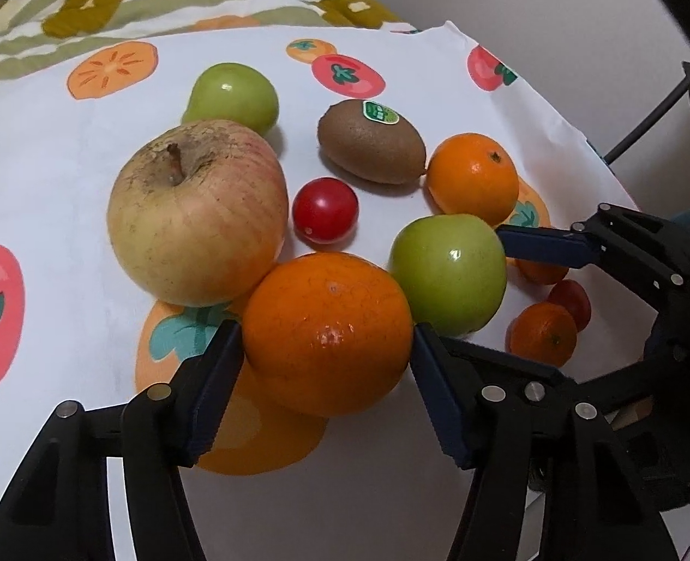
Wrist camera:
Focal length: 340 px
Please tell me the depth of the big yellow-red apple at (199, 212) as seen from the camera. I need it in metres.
0.091
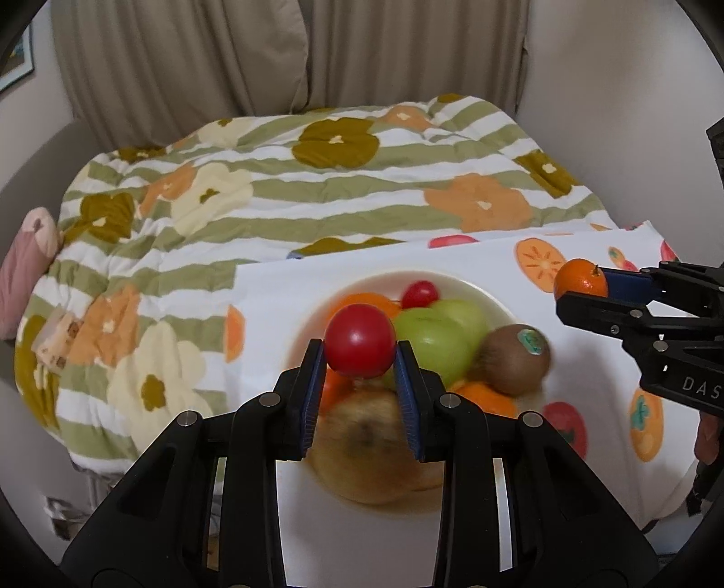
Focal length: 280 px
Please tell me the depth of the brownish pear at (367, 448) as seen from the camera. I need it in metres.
0.124
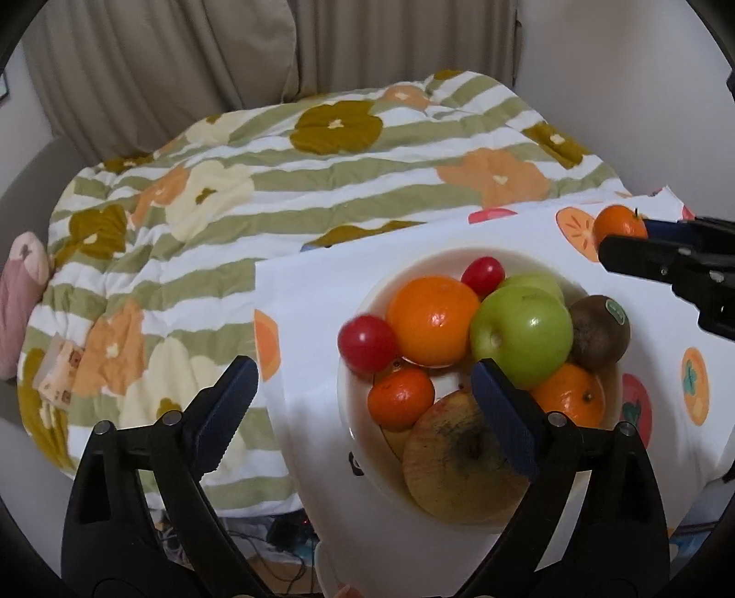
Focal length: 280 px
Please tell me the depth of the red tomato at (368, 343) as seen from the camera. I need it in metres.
0.142
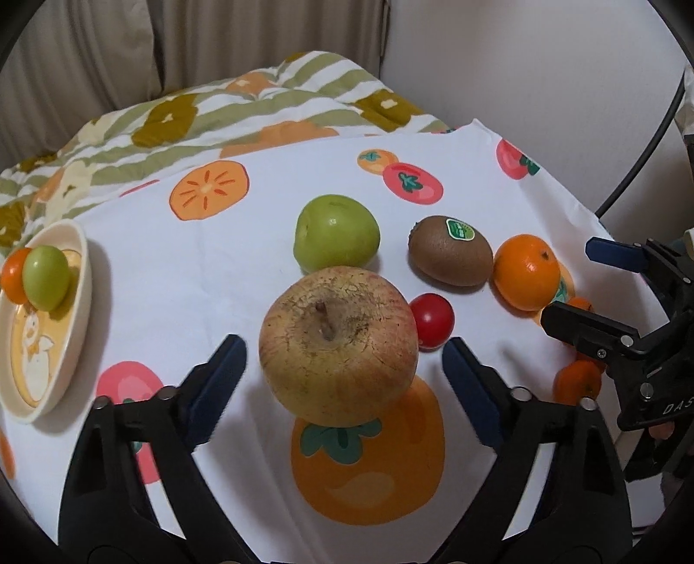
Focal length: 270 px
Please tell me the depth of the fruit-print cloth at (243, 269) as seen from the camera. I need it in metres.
0.174
